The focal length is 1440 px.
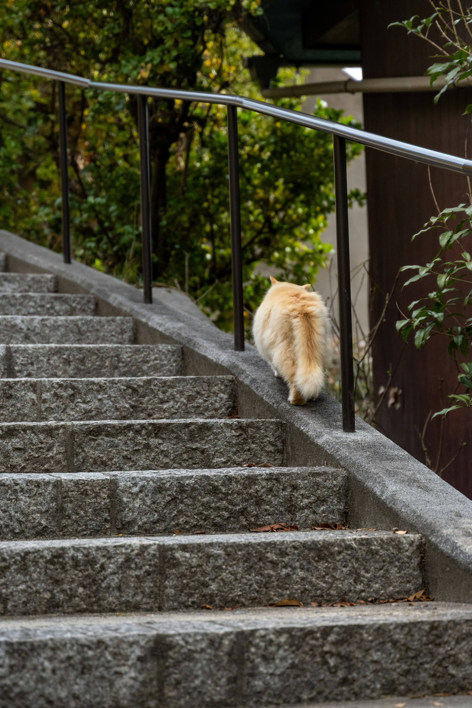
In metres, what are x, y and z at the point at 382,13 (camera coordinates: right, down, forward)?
(0.94, -2.17, 9.17)

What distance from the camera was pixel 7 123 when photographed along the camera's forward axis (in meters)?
13.6

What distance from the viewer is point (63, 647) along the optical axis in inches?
115

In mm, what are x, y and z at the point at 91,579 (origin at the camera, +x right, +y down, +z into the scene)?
(-356, 556, 3552)

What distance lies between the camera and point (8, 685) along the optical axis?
2.88 m

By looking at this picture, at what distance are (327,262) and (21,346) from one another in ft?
31.1

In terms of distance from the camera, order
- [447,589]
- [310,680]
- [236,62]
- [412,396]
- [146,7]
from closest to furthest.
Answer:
[310,680] < [447,589] < [412,396] < [146,7] < [236,62]

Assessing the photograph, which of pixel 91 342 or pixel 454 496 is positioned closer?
pixel 454 496

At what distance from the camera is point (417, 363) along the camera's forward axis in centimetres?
883

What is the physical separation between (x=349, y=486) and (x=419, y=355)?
4.27m

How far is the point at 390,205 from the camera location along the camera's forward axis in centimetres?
929

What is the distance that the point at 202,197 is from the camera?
1264 centimetres

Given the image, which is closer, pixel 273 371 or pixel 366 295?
pixel 273 371

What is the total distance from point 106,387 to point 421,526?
2118mm

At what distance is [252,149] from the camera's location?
12.9m

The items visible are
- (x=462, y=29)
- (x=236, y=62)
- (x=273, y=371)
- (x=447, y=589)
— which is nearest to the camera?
(x=447, y=589)

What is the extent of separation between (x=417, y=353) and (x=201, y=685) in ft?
19.5

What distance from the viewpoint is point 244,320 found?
11.6m

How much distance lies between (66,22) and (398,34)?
14.8 feet

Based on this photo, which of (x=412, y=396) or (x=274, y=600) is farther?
(x=412, y=396)

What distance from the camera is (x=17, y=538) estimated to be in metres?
4.11

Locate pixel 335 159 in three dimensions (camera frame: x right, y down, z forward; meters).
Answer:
(0.35, -0.68, 5.07)

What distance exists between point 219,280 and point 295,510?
870 cm
